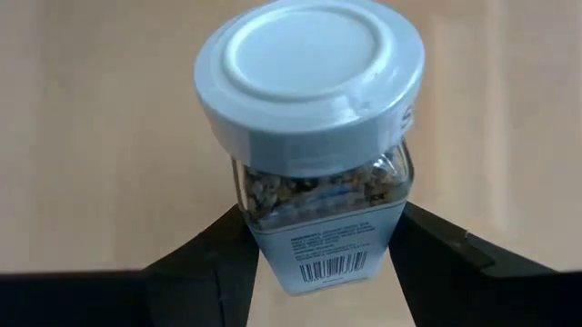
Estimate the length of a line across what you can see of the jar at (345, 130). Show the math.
True span ≈ 4.3 cm
Edge pixels: (233, 172), (413, 105)
Span in the image = √((413 − 233)² + (172 − 105)²) = 192 px
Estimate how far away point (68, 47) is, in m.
0.18
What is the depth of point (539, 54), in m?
0.19
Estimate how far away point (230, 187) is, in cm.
17.6
